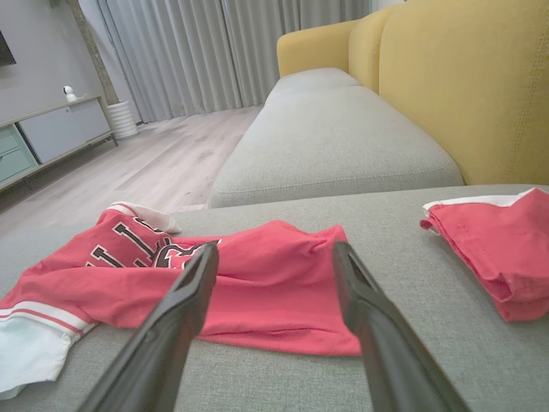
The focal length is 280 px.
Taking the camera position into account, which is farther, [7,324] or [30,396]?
[7,324]

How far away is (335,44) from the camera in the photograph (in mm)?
2451

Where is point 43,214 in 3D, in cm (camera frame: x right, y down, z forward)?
(-136.5, 4.7, 161.2)

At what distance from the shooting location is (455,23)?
625 mm

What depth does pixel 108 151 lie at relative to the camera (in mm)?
2760

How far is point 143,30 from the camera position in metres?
3.388

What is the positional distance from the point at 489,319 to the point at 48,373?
0.364 m

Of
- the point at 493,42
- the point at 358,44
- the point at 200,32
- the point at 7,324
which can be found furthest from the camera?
the point at 200,32

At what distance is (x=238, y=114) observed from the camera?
3294mm

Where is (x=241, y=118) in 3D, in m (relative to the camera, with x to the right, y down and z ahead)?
(-0.352, -0.912, 3.032)

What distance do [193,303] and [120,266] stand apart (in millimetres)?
249

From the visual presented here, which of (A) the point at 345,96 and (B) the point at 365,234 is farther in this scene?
(A) the point at 345,96

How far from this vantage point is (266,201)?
607mm

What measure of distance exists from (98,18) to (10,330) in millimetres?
4140

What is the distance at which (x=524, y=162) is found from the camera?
18.81 inches

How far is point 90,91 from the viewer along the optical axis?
298.7 cm

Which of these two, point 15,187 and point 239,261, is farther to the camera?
point 15,187

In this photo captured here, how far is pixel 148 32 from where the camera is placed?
338.9 cm

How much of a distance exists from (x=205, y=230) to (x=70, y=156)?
313.1 centimetres

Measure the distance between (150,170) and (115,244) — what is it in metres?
1.878

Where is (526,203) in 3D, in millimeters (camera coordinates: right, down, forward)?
(235, -3, 258)

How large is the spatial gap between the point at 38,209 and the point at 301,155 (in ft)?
6.126

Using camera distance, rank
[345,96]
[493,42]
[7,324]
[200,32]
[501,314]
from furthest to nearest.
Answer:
1. [200,32]
2. [345,96]
3. [493,42]
4. [7,324]
5. [501,314]
